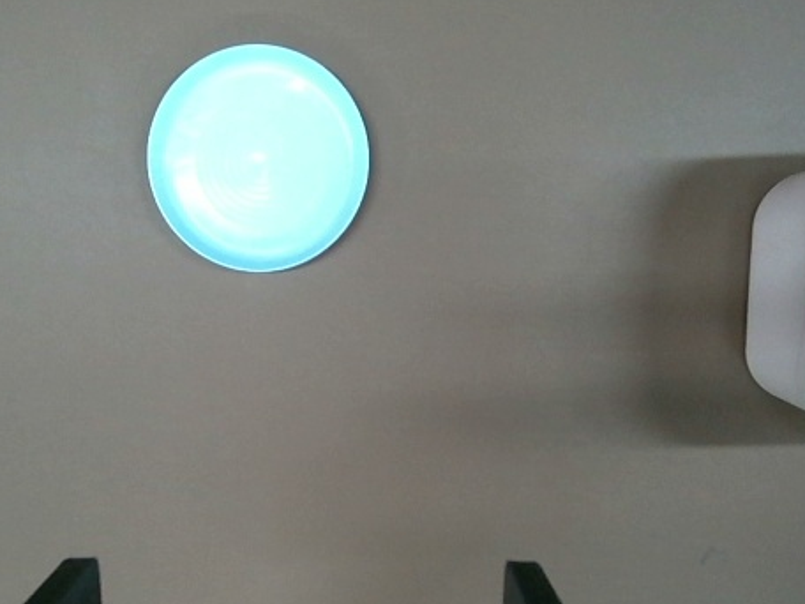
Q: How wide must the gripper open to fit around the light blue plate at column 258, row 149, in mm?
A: About 187mm, judging by the image.
